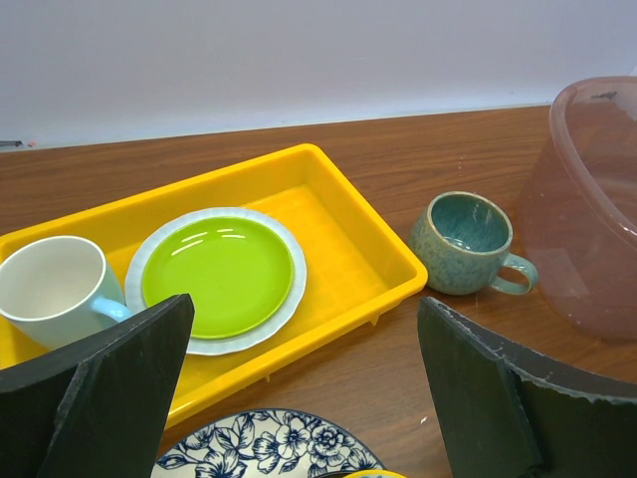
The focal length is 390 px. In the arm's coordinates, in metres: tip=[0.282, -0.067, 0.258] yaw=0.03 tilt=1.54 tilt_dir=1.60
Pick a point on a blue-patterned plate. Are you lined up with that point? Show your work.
Blue-patterned plate: at (269, 442)
Where the gripper would land if lowered straight down: (295, 438)
Offset right in the picture ≈ -0.020 m
Offset up in the picture ≈ -0.002 m
Picture right, in the arm's axes = (cos(yaw), sin(yaw)) = (cos(0.03), sin(0.03)) = (1.000, 0.030)
Picture up, in the arm's axes = (-sin(yaw), cos(yaw)) = (-0.030, 1.000)
Move = offset right × picture right + offset up × picture up = -0.020 × (1.000, 0.030) + (-0.002) × (-0.030, 1.000) = (-0.020, -0.003) m
Goal = tip + move = (0.282, -0.067) + (-0.020, -0.003) = (0.262, -0.070) m
Length of the move = √((-0.020)² + (-0.003)²) = 0.02022 m
Lined up (within 0.02 m)? 0.02022 ≥ 0.02, so no
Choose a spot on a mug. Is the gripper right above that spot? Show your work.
Mug: at (61, 293)
Where the gripper would land if lowered straight down: (295, 438)
Offset right in the picture ≈ -0.215 m
Offset up in the picture ≈ 0.112 m
Picture right, in the arm's axes = (cos(yaw), sin(yaw)) = (cos(0.03), sin(0.03)) = (1.000, 0.030)
Picture up, in the arm's axes = (-sin(yaw), cos(yaw)) = (-0.030, 1.000)
Move = offset right × picture right + offset up × picture up = -0.215 × (1.000, 0.030) + 0.112 × (-0.030, 1.000) = (-0.218, 0.106) m
Goal = tip + move = (0.282, -0.067) + (-0.218, 0.106) = (0.064, 0.039) m
Length of the move = √((-0.218)² + 0.106²) = 0.242 m
Lined up (within 0.02 m)? 0.242 ≥ 0.02, so no
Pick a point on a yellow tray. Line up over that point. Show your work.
Yellow tray: at (363, 269)
Where the gripper would land if lowered straight down: (295, 438)
Offset right in the picture ≈ 0.075 m
Offset up in the picture ≈ 0.198 m
Picture right, in the arm's axes = (cos(yaw), sin(yaw)) = (cos(0.03), sin(0.03)) = (1.000, 0.030)
Picture up, in the arm's axes = (-sin(yaw), cos(yaw)) = (-0.030, 1.000)
Move = offset right × picture right + offset up × picture up = 0.075 × (1.000, 0.030) + 0.198 × (-0.030, 1.000) = (0.069, 0.200) m
Goal = tip + move = (0.282, -0.067) + (0.069, 0.200) = (0.351, 0.133) m
Length of the move = √(0.069² + 0.200²) = 0.212 m
Lined up before moving (within 0.02 m)? 0.212 ≥ 0.02, so no
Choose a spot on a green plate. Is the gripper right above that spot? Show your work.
Green plate: at (231, 263)
Where the gripper would land if lowered straight down: (295, 438)
Offset right in the picture ≈ -0.077 m
Offset up in the picture ≈ 0.182 m
Picture right, in the arm's axes = (cos(yaw), sin(yaw)) = (cos(0.03), sin(0.03)) = (1.000, 0.030)
Picture up, in the arm's axes = (-sin(yaw), cos(yaw)) = (-0.030, 1.000)
Move = offset right × picture right + offset up × picture up = -0.077 × (1.000, 0.030) + 0.182 × (-0.030, 1.000) = (-0.082, 0.180) m
Goal = tip + move = (0.282, -0.067) + (-0.082, 0.180) = (0.200, 0.113) m
Length of the move = √((-0.082)² + 0.180²) = 0.198 m
Lined up (within 0.02 m)? 0.198 ≥ 0.02, so no
